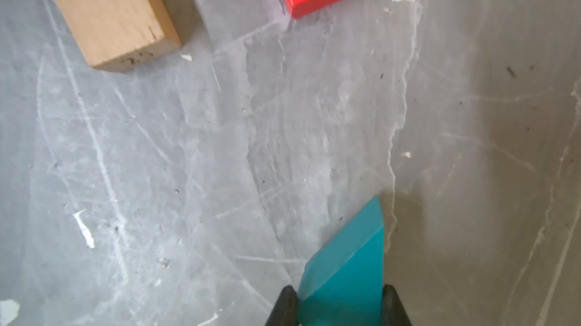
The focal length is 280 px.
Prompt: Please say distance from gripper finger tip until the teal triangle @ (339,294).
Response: 15 mm

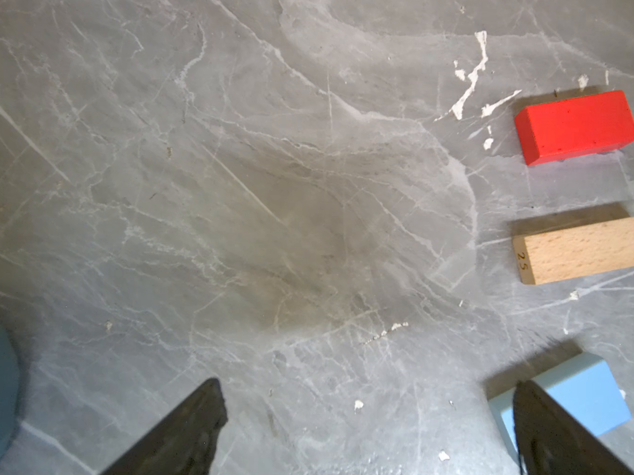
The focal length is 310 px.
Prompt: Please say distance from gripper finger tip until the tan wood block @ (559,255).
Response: 128 mm

